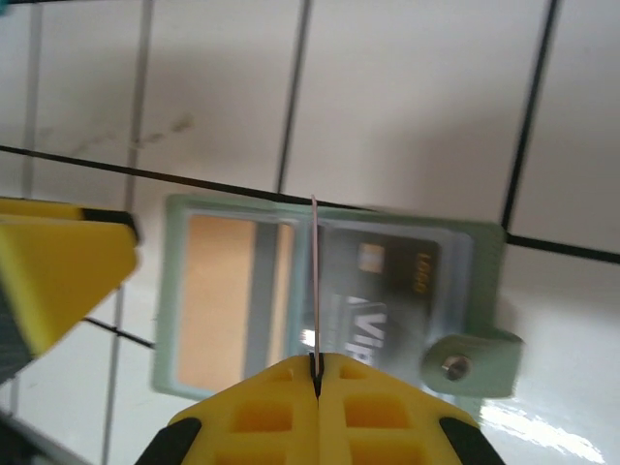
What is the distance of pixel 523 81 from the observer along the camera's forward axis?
0.464 feet

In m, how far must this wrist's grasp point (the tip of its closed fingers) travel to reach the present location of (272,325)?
0.09

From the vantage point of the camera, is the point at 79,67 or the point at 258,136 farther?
the point at 79,67

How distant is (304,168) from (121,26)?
0.15 meters

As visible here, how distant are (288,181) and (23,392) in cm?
26.7

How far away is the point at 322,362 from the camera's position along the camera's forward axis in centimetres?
8.4

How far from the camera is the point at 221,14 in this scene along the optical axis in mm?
194

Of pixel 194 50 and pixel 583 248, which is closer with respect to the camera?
pixel 583 248

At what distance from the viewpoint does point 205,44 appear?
19.9 centimetres

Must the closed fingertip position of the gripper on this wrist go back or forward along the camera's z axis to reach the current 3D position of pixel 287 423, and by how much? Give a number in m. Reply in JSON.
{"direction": "back", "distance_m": 0.025}

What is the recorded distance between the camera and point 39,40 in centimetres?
25.3

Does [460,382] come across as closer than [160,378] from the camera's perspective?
Yes

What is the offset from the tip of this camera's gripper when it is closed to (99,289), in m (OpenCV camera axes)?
(-0.063, -0.019, 0.017)

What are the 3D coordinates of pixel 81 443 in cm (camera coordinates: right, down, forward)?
(-15.5, 14.0, 25.7)

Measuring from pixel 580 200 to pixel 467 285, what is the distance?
0.164 ft

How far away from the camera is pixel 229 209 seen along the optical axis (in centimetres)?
19.0

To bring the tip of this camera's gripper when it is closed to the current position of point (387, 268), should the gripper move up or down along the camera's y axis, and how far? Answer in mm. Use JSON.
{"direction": "up", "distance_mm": 21}

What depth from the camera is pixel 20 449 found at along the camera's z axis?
280 mm

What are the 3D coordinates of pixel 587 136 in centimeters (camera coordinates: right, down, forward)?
(9.9, -3.6, 13.4)

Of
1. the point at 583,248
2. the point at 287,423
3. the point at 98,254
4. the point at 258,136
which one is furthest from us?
the point at 258,136

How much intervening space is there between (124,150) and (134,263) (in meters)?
0.13

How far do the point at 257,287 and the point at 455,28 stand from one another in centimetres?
13.9

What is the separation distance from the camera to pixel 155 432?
0.23m

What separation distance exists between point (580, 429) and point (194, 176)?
204mm

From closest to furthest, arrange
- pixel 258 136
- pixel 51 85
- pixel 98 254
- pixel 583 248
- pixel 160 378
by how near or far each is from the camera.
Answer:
1. pixel 98 254
2. pixel 583 248
3. pixel 258 136
4. pixel 160 378
5. pixel 51 85

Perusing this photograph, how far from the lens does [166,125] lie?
0.697ft

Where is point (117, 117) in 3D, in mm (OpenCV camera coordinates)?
(-115, -71, 228)
